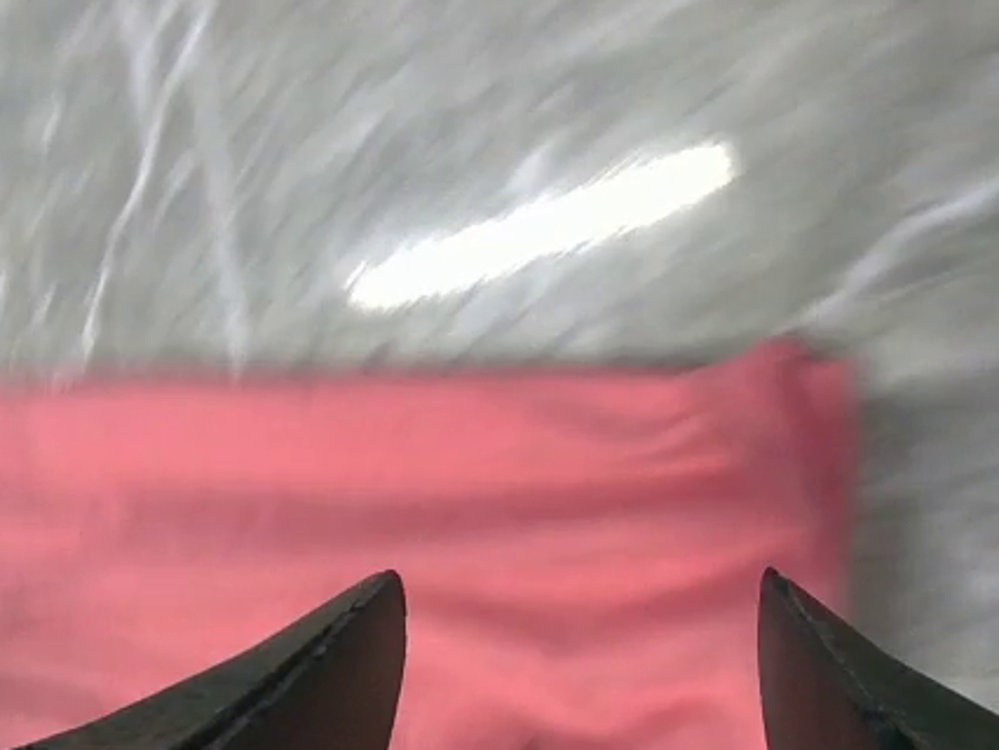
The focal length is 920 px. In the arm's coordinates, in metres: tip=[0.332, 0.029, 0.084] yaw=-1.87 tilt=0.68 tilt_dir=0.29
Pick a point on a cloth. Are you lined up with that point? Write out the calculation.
Cloth: at (62, 549)
Going straight down, the gripper lands at: (717, 468)
Gap right in the image ≈ -0.234 m
Gap up in the image ≈ -0.058 m
Image right, in the arm's axes = (cos(yaw), sin(yaw)) = (cos(-1.87), sin(-1.87)) = (-0.295, -0.956)
Image up, in the arm's axes = (-sin(yaw), cos(yaw)) = (0.956, -0.295)
Move = gap right × image right + gap up × image up = -0.234 × (-0.295, -0.956) + (-0.058) × (0.956, -0.295) = (0.014, 0.241) m
Target = tip + move = (0.332, 0.029) + (0.014, 0.241) = (0.346, 0.270) m
Distance to move = √(0.014² + 0.241²) = 0.241 m
Lined up (within 0.02 m)? 0.241 ≥ 0.02, so no
